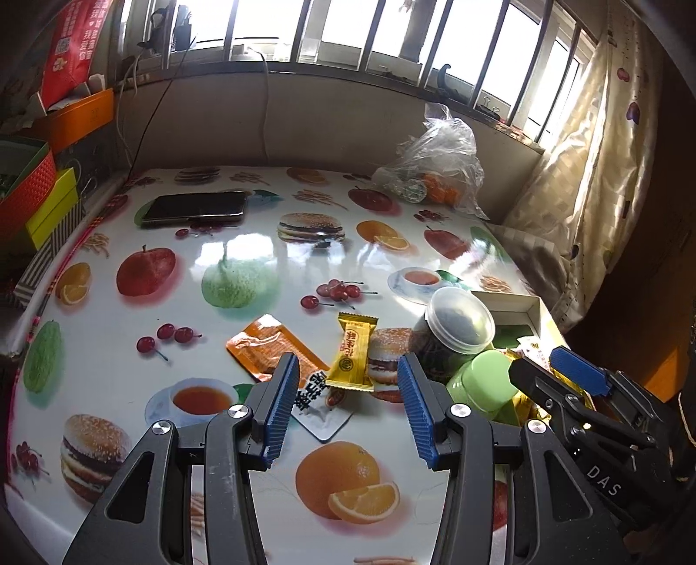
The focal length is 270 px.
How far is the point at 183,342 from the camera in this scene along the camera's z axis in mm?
210

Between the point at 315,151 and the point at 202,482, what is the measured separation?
579mm

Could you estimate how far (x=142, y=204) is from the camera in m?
0.328

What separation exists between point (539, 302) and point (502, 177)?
48.9 centimetres

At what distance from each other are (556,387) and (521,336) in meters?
0.230

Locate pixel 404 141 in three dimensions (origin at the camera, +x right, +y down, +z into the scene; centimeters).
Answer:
(13.1, -34.0, 52.4)

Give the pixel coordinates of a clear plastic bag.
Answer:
(435, 173)

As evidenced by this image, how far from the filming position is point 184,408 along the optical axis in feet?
0.564

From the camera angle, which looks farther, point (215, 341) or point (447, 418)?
point (215, 341)

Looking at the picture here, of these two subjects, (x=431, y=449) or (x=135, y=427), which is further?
(x=135, y=427)

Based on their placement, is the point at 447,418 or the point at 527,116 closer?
the point at 447,418

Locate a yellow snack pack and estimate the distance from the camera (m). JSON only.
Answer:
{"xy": [352, 352], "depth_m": 0.222}

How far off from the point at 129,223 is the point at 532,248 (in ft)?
2.828

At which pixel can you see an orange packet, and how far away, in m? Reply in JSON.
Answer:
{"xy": [265, 345], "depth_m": 0.224}

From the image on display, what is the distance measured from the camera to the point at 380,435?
19.5cm

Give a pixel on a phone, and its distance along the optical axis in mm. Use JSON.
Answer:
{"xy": [195, 208], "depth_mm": 328}

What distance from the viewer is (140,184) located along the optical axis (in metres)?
0.366

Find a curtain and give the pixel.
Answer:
(600,173)

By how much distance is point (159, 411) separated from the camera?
0.163 meters

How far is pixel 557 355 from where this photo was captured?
0.501 ft

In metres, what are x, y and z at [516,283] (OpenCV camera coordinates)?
(0.286, -0.015, 0.385)

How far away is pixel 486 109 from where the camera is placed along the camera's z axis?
1.652ft
